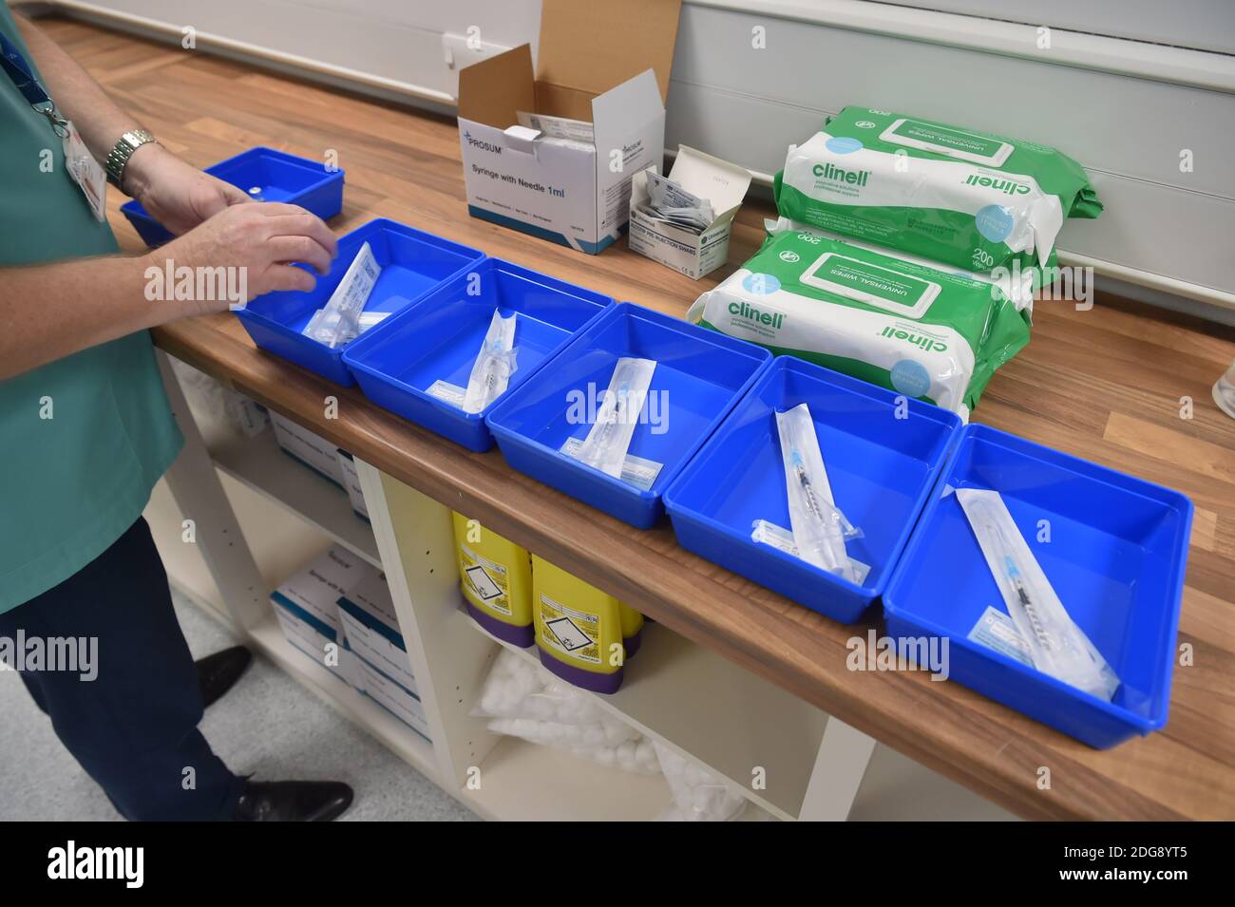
> What's the z-distance of the green packet of wipes at 869,314 from the camera?
77.9 cm.
> Distance of the white box on shelf at 680,238 from the lens?
94.9 cm.
> What's the camera's distance to the yellow sharps container at 580,629?
92.3 cm.
> Let me know the depth of the blue plastic tray at 1081,567.
68.6 cm.
> Out of the syringe in sterile packaging at 1035,597 and the point at 281,180, which one is the farther away?
The point at 281,180.
> Is it more than 270 cm from the camera to the white cardboard box at 321,610? Answer yes or no.
No.
> Tell me the distance between the white box on shelf at 680,238 and the blue plastic tray at 1081,567.
47.8 cm.
> what is distance of the point at 913,216 to the camera
85.7 cm.
